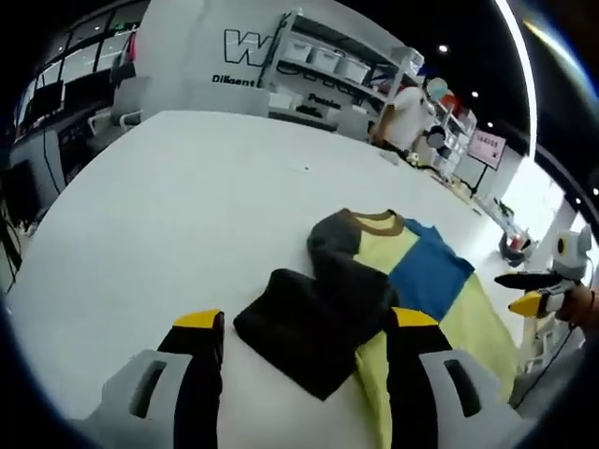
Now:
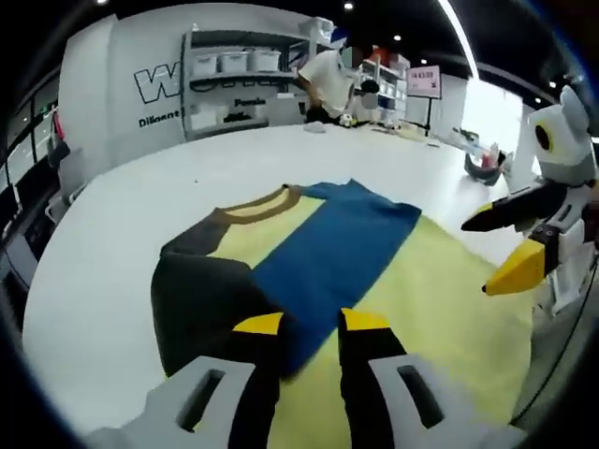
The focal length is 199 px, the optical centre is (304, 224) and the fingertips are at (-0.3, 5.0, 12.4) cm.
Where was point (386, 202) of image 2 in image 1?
[452, 253]
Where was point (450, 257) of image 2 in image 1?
[483, 310]
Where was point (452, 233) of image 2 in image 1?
[485, 293]
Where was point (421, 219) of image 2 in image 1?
[472, 275]
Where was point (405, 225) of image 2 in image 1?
[463, 276]
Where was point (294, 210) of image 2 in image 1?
[400, 237]
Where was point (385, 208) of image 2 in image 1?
[452, 257]
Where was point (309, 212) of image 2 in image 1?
[410, 244]
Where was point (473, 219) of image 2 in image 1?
[502, 276]
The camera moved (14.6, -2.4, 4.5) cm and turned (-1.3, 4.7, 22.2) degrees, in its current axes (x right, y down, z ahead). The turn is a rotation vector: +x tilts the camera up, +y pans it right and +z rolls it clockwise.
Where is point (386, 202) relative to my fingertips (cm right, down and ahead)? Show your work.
Same point in image 1: (452, 253)
Lens distortion: too large to triangulate
Estimated depth: about 29.1 cm
Right of the camera: about 12.7 cm
Down from the camera: about -3.4 cm
Offset = (right, down, depth) - fingertips = (12.7, -3.4, 29.1) - (-0.3, 5.0, 12.4) = (13.0, -8.4, 16.7) cm
Between the fingers? no
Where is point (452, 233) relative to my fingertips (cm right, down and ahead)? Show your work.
Same point in image 1: (485, 293)
Lens distortion: too large to triangulate
Estimated depth: about 24.7 cm
Right of the camera: about 23.0 cm
Down from the camera: about 1.4 cm
Offset = (right, down, depth) - fingertips = (23.0, 1.4, 24.7) - (-0.3, 5.0, 12.4) = (23.3, -3.6, 12.3) cm
Between the fingers? no
